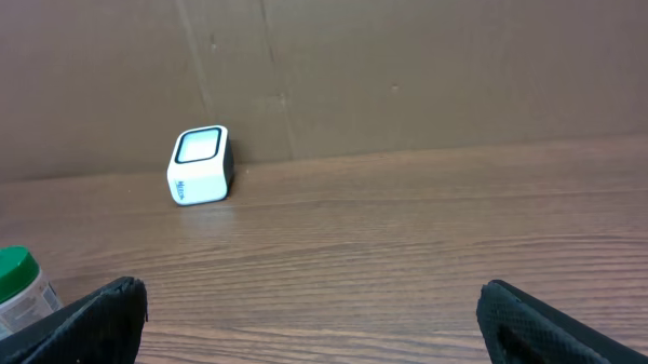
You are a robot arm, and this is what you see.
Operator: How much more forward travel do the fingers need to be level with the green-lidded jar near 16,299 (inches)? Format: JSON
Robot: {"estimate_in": 6.5}
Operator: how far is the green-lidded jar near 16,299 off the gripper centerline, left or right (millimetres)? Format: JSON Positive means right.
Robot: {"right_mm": -275}
